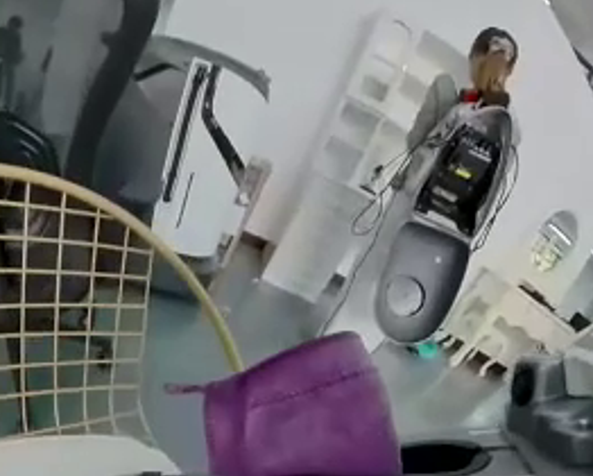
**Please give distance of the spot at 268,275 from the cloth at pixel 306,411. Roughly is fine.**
1995 millimeters

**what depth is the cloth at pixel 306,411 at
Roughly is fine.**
139 millimeters

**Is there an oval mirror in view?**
Yes, there is.

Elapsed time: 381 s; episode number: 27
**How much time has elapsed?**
The elapsed time is 381 s.

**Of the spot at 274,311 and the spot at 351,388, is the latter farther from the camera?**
no

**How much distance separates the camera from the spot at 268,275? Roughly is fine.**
2121 millimeters

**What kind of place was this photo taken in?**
It is an indoor room with pale walls, a grey floor and white furniture.

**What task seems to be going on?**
The robot seems to be handling a purple fabric item beside a wire basket, perhaps sorting laundry.

